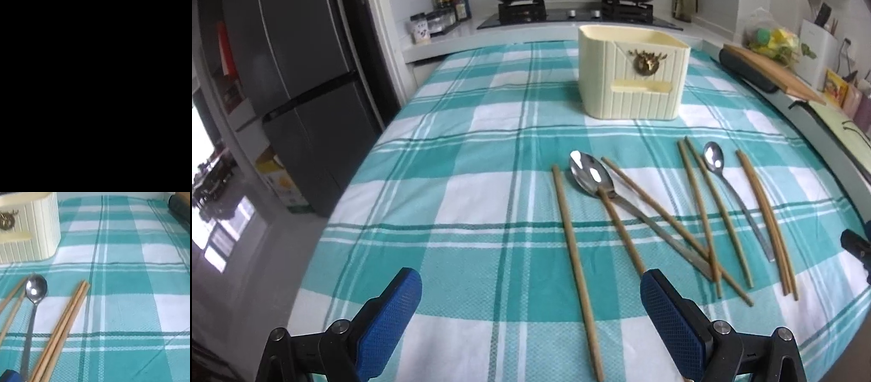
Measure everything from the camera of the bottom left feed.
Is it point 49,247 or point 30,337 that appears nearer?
point 30,337

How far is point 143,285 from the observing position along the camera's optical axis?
1.103 ft

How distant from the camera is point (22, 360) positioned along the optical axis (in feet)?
0.755

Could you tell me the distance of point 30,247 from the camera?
404mm

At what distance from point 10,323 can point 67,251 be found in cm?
21.5

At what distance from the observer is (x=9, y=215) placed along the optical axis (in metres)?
0.361

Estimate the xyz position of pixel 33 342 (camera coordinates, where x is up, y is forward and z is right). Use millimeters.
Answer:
(-67, 253, -78)

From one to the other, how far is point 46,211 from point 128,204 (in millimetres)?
458

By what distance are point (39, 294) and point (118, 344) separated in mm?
145

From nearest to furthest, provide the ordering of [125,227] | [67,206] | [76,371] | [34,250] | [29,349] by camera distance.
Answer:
[76,371], [29,349], [34,250], [125,227], [67,206]

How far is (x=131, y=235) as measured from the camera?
0.501 meters

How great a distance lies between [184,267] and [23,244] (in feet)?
1.020

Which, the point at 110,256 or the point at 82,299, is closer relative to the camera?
the point at 82,299

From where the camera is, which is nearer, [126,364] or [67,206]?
[126,364]

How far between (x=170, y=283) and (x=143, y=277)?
46 mm

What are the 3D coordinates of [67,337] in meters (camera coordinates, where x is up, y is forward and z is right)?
(-0.062, 0.256, -0.035)

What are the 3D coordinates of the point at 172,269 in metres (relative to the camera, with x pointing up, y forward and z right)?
(0.034, 0.374, 0.141)

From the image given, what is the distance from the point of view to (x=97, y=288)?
33.5cm

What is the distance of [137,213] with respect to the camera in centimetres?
65.4

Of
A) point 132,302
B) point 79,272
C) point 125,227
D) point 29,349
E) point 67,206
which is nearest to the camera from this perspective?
point 29,349

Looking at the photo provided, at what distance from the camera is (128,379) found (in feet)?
0.670

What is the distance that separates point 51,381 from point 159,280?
0.770 feet

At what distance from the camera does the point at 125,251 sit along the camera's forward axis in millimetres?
432
